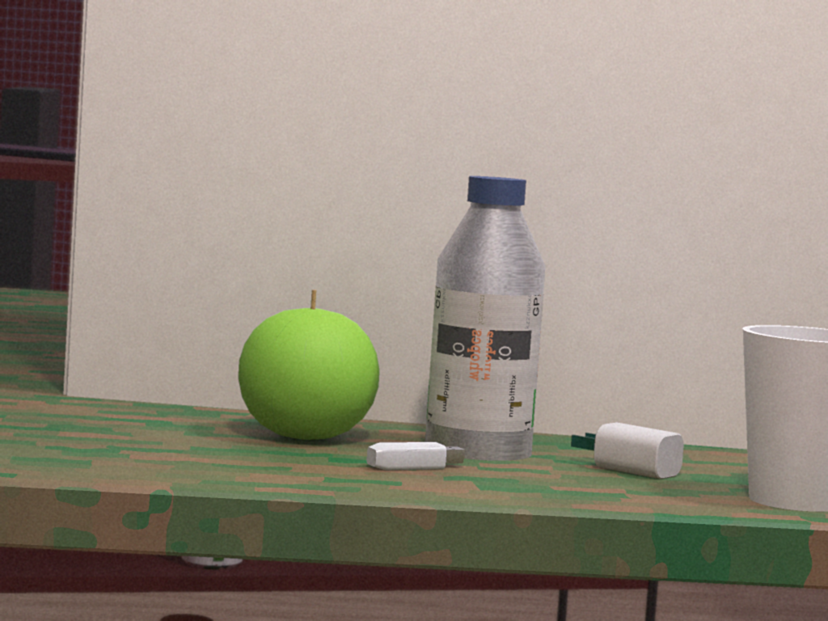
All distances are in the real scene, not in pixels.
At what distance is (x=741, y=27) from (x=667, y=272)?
140 millimetres

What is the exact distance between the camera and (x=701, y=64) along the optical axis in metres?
1.202

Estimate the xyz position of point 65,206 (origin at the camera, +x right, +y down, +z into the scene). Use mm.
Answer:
(-895, -267, 5634)

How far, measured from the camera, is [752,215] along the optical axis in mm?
1208

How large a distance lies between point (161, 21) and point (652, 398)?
1.133 feet

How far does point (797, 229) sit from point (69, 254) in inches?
179.81

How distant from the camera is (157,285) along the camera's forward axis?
1.236m

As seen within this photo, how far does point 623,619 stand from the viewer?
13.059 feet

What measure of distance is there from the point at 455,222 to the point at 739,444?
20.1 centimetres

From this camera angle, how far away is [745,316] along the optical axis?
121.3 centimetres

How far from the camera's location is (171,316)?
1237 millimetres

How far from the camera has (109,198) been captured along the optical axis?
1233 mm

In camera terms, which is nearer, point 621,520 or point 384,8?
point 621,520

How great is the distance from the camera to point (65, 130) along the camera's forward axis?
18.437 ft

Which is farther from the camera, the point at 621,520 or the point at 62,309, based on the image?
the point at 62,309

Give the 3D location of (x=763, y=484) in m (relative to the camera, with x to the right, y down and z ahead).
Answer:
(0.168, 0.084, 1.052)

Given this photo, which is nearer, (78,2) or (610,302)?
(610,302)
